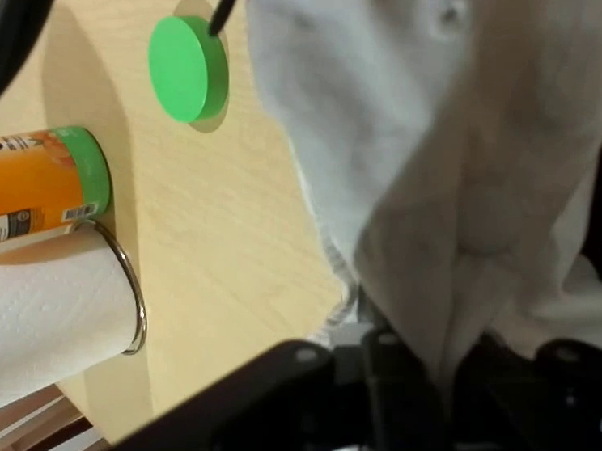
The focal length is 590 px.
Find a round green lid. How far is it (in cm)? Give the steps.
Location: (186, 52)
Edges: (178, 16), (198, 119)
Size in pixels = √((198 − 178)² + (119 − 16)²) = 105 px
Actual size ≈ 6.6 cm
Distance from the camera = focal length × actual size ÷ size in pixels = 590 × 6.6 ÷ 105 = 37.1 cm
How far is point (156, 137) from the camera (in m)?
0.48
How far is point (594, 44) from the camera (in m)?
0.13
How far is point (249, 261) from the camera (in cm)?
44.1
